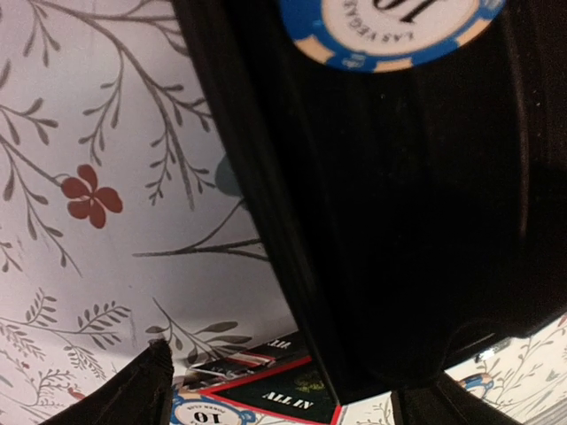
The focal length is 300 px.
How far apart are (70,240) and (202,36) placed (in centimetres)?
7.7

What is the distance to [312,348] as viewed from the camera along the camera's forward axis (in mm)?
50

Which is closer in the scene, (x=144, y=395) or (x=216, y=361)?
(x=144, y=395)

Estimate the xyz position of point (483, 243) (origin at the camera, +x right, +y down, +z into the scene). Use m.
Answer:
(0.048, 0.008, 0.060)

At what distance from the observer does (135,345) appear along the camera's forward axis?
9.3 centimetres

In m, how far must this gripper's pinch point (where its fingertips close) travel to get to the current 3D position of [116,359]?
0.065

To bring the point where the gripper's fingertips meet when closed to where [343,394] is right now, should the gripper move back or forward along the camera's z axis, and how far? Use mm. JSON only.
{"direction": "back", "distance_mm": 38}

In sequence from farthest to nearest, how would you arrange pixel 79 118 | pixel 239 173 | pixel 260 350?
pixel 260 350 > pixel 79 118 > pixel 239 173

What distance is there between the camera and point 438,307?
56 mm

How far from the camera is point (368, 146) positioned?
0.060 meters

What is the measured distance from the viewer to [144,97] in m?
0.063

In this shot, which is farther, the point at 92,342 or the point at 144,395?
the point at 92,342

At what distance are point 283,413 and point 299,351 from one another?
0.033m

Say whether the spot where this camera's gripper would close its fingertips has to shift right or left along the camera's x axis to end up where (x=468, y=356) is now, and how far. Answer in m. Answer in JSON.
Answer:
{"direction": "right", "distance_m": 0.042}

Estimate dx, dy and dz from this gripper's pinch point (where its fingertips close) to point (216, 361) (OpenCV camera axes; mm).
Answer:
(-23, 2, 1)

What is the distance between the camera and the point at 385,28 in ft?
0.139

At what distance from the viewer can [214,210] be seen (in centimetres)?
7.4

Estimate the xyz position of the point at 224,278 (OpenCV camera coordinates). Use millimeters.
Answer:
(-16, 20, 82)

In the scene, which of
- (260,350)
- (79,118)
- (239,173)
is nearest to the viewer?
(239,173)

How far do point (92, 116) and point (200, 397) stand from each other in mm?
101

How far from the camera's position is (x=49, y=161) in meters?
0.067

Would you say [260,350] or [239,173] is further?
[260,350]

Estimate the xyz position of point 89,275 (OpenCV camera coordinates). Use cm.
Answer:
(-6.0, 2.1, 8.1)

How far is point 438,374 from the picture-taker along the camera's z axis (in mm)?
49

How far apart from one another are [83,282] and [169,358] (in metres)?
0.039

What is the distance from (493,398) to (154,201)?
210mm
